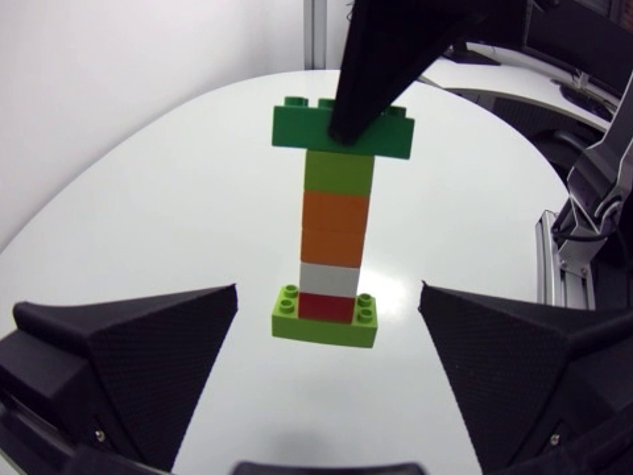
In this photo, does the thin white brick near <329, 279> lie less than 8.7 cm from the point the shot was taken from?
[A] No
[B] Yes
A
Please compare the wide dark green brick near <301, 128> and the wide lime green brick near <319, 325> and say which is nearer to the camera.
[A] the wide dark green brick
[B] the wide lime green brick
A
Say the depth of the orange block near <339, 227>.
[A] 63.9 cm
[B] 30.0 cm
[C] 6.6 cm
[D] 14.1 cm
D
